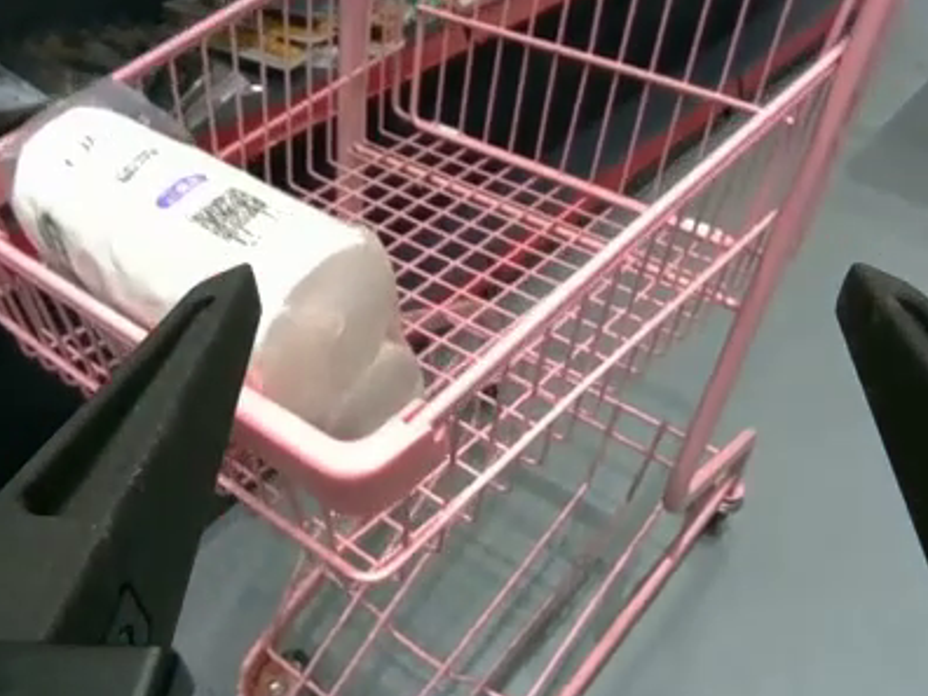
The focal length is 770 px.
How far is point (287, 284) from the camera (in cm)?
27.6
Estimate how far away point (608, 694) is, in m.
0.90
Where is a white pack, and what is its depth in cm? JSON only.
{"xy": [195, 247], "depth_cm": 28.8}
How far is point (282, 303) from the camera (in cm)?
27.4
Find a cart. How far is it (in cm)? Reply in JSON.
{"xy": [352, 38], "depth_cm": 64.2}
